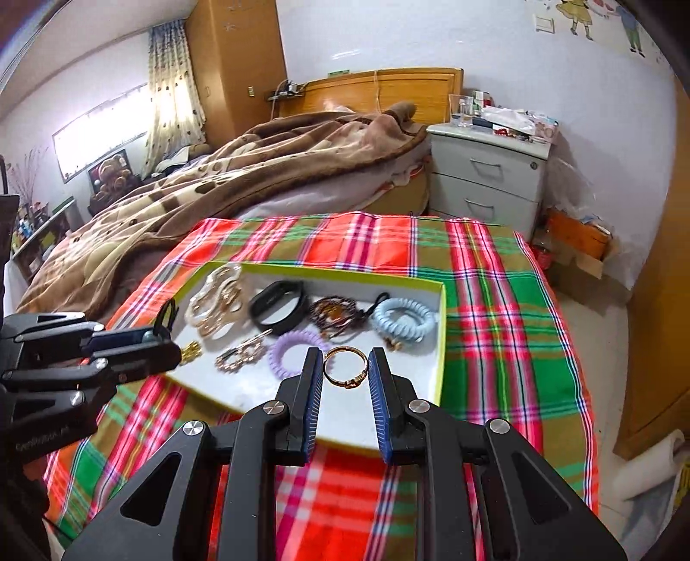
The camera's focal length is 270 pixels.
In camera coordinates, the spot at pixel (507, 95) has a depth of 29.9 in.
In camera coordinates, the spot at pixel (164, 133) has a depth of 67.2 in.
In camera coordinates, the spot at pixel (378, 211) has a depth of 30.7 in.
In camera coordinates, the spot at pixel (152, 474) has a depth of 1.7 in.
In camera coordinates, the spot at pixel (249, 124) has a depth of 64.3 in.
In camera coordinates, the spot at pixel (399, 247) has a depth of 12.6 in.
